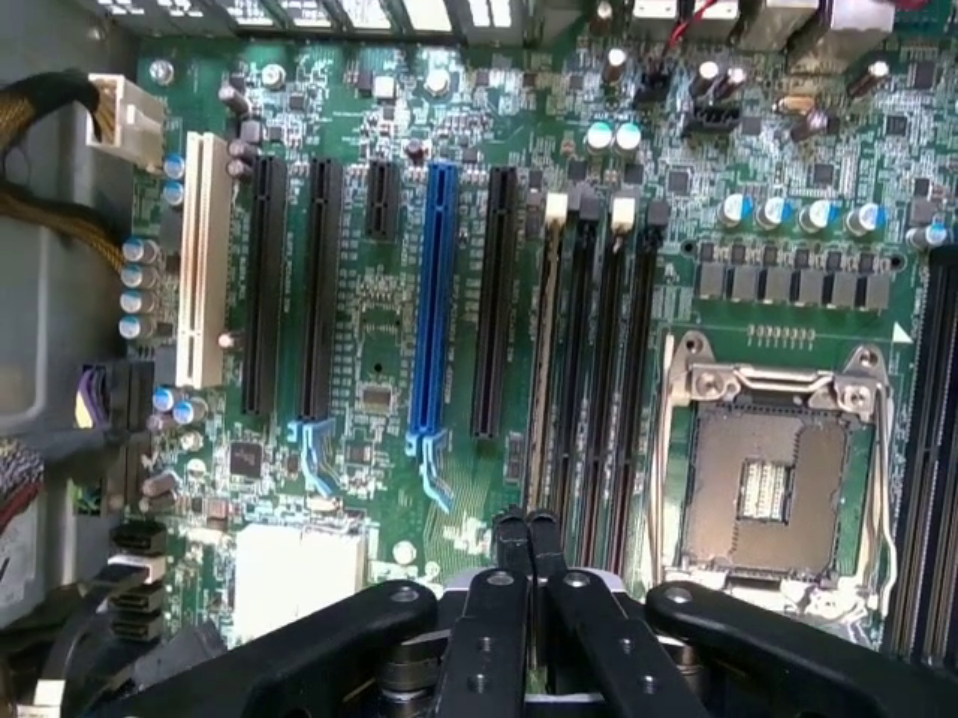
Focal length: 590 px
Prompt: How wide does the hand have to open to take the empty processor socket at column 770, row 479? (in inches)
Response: Close to 1.8 inches.

